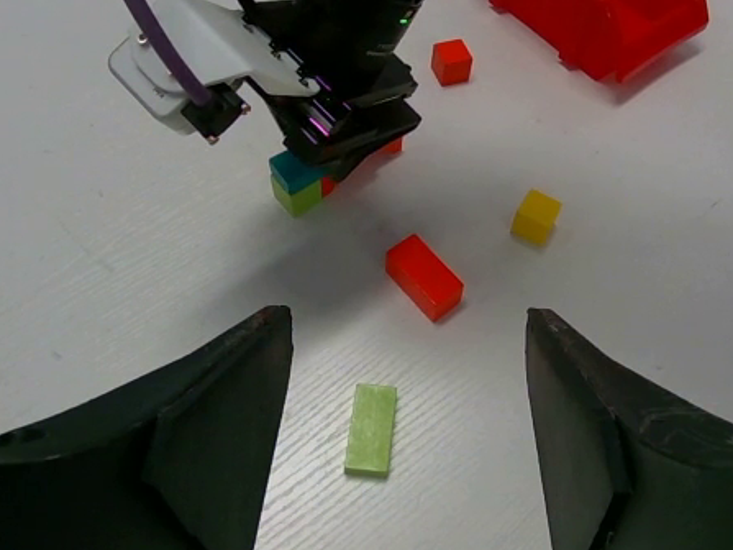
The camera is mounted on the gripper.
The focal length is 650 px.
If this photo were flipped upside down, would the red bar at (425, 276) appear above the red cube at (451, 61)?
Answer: yes
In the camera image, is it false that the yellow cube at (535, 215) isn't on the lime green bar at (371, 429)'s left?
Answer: no
